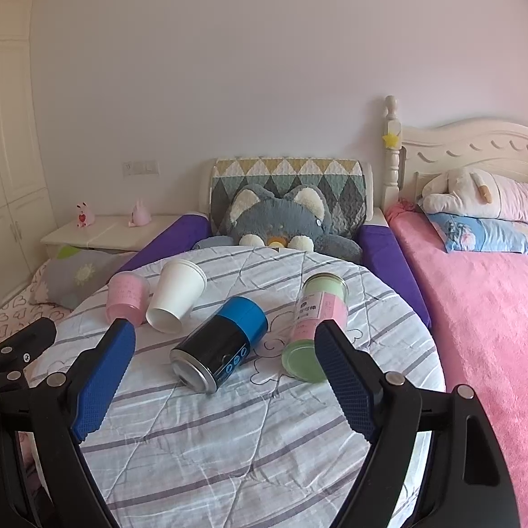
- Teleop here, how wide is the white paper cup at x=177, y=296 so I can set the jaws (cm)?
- About 6 centimeters
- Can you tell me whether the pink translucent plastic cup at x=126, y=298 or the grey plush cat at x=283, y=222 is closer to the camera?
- The pink translucent plastic cup
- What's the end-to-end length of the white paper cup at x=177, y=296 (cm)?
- About 11 centimeters
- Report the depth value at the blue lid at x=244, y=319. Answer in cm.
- About 30 centimeters
